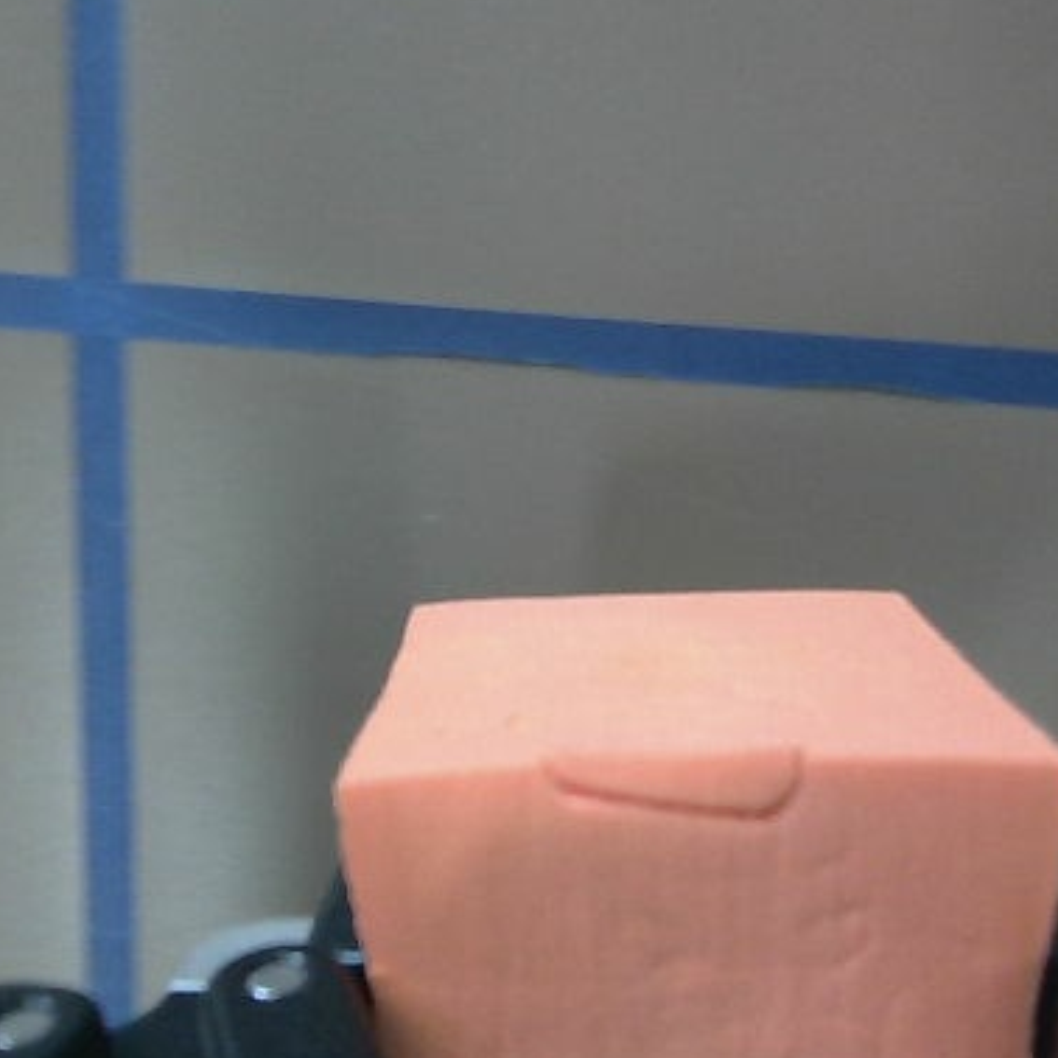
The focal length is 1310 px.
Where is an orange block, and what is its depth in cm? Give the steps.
Location: (706, 860)
Edges: (354, 899), (1053, 899)
Apparent size = 1053 - 354 = 699 px
Physical size ≈ 5.8 cm
Distance from the camera = focal length × physical size / apparent size = 1310 × 5.8 / 699 = 10.9 cm
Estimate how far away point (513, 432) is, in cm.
25.0
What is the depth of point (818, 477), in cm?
24.7
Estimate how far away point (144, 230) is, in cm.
24.9
